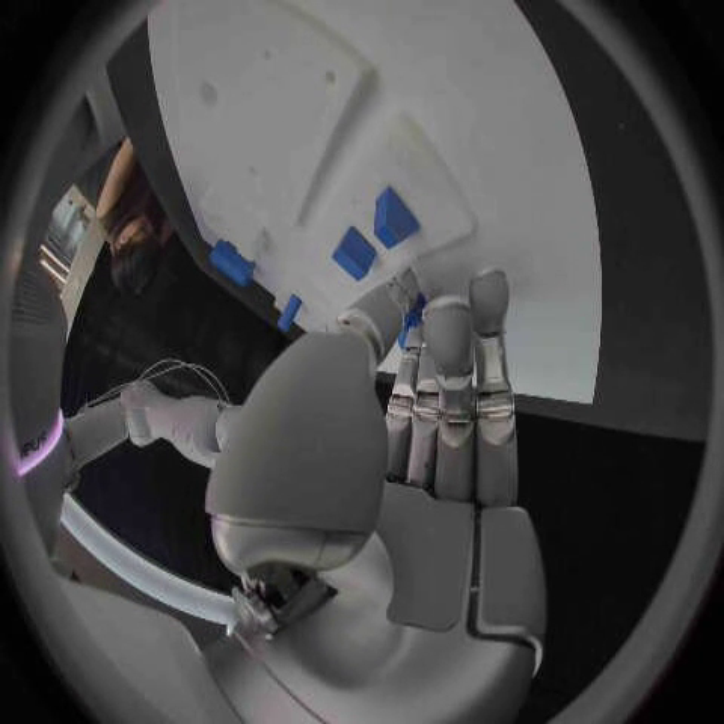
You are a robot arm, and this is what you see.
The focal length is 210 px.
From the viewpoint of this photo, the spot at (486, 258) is 9.1 centimeters away.
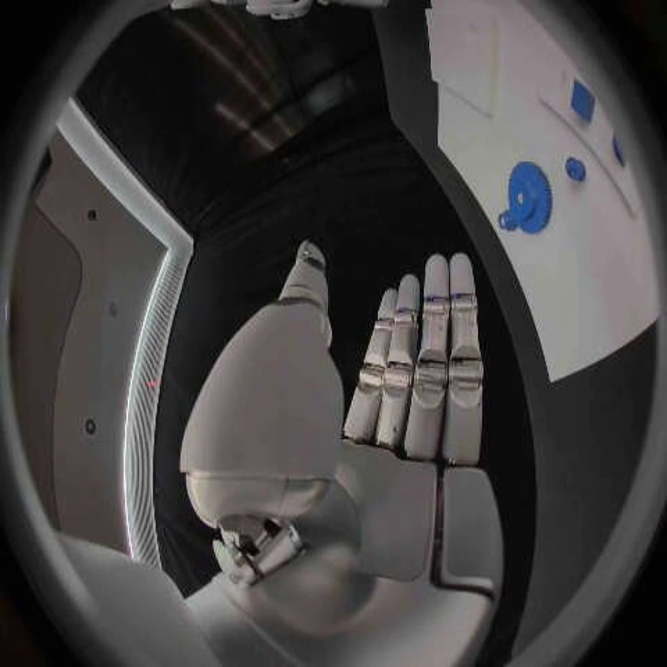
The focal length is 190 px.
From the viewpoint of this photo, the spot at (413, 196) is 73.4 centimeters away.
